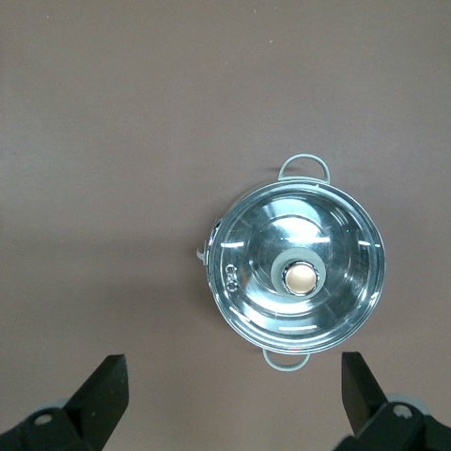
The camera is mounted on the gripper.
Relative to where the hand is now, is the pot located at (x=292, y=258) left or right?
right
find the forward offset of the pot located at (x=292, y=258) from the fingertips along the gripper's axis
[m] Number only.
0.293
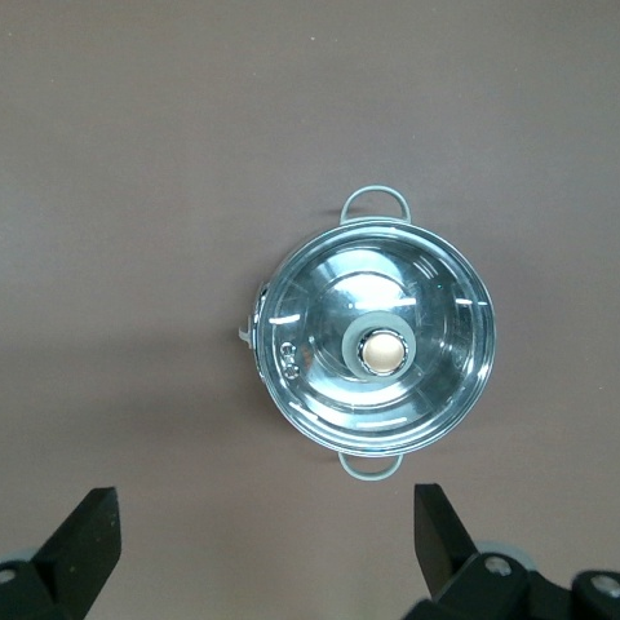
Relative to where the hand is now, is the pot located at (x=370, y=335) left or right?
right
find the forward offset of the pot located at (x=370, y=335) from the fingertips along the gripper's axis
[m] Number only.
0.302
